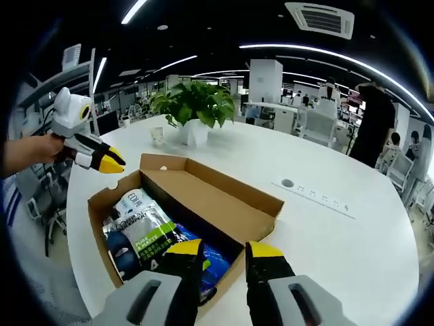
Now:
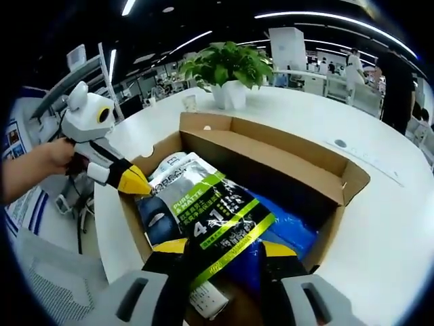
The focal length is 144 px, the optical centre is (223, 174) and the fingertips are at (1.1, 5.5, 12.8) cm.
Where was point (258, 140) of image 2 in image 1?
[206, 183]
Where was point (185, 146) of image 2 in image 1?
[143, 183]
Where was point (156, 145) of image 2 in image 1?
[120, 180]
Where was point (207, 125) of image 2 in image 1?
[163, 165]
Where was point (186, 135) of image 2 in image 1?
[144, 175]
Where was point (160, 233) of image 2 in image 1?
[125, 263]
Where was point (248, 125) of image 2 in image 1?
[199, 168]
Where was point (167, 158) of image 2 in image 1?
[127, 193]
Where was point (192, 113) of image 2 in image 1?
[152, 153]
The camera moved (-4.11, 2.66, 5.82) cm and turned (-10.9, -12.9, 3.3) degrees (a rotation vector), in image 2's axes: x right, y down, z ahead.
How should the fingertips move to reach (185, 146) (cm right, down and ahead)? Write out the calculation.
Same point in image 1: (143, 183)
Lens distortion: too large to triangulate
Depth ≈ 27.4 cm
Right of the camera ≈ -7.6 cm
Down from the camera ≈ -5.6 cm
Offset = (right, down, depth) - fingertips = (-7.6, -5.6, 27.4) - (1.1, 5.5, 12.8) = (-8.7, -11.1, 14.6) cm
If I closed now, would that point be between the fingertips? no
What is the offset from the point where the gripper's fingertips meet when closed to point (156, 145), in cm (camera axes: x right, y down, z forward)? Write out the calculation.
Same point in image 1: (120, 180)
Lens distortion: too large to triangulate
Depth ≈ 24.3 cm
Right of the camera ≈ -12.6 cm
Down from the camera ≈ -5.5 cm
Offset = (right, down, depth) - fingertips = (-12.6, -5.5, 24.3) - (1.1, 5.5, 12.8) = (-13.7, -11.0, 11.5) cm
If I closed now, would that point be between the fingertips? no
